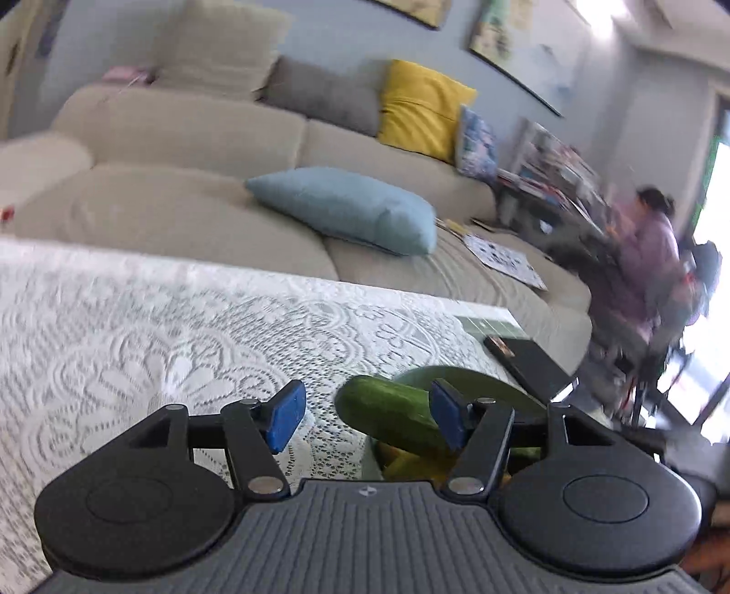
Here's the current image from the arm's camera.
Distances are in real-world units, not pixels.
spatial distance point (x=645, y=206) to point (x=478, y=82) - 1.033m.
point (x=226, y=124) range from camera - 0.982m.
nearer item, point (x=324, y=349) vs point (x=645, y=206) - Point (x=324, y=349).
point (x=393, y=189)/point (x=270, y=385) closer to camera - Point (x=270, y=385).
nearer of point (x=478, y=82) and point (x=277, y=228) - Point (x=277, y=228).
spatial distance point (x=277, y=228) to point (x=324, y=349) - 0.377m.
3D distance between point (x=226, y=124) and point (x=270, y=385) - 1.043m.
